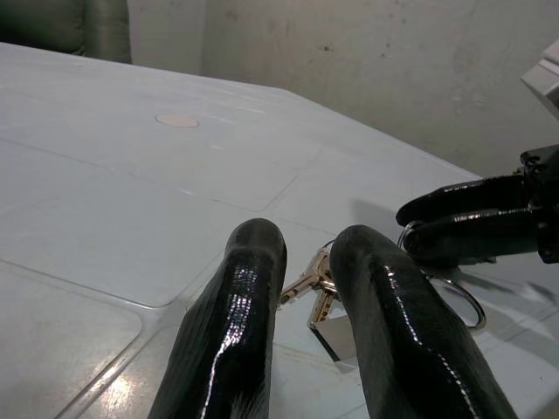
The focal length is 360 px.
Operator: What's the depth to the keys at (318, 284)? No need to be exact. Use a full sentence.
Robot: Seen from the camera, the keys at (318, 284) lies at a depth of 196 millimeters.
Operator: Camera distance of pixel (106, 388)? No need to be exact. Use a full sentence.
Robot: The distance from the camera to pixel (106, 388) is 122 millimeters.
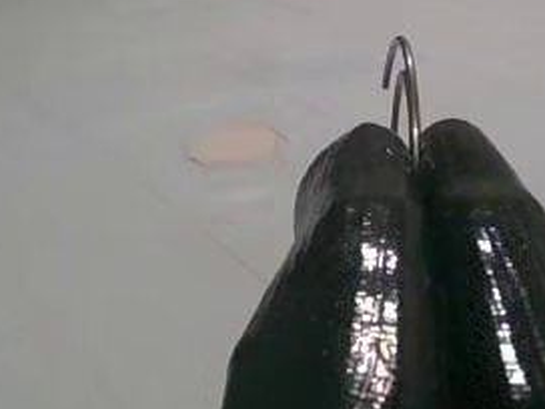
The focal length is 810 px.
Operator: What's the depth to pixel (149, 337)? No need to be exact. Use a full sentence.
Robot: Seen from the camera, pixel (149, 337) lies at a depth of 267 millimeters.
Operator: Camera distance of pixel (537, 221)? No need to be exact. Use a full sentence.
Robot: The distance from the camera to pixel (537, 221) is 70 millimeters.
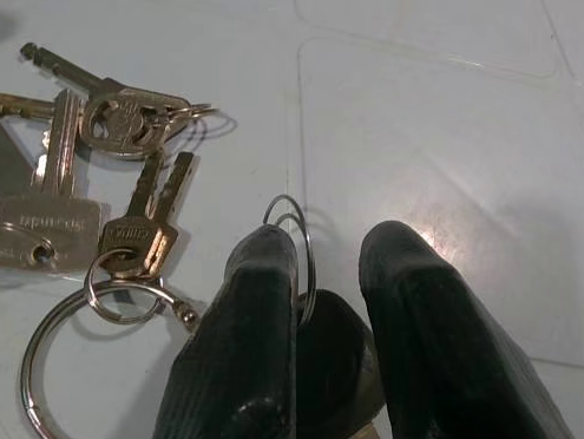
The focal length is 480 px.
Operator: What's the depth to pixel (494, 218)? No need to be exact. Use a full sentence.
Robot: Seen from the camera, pixel (494, 218) lies at a depth of 148 millimeters.
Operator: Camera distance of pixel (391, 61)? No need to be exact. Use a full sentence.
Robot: The distance from the camera to pixel (391, 61) is 167 millimeters.
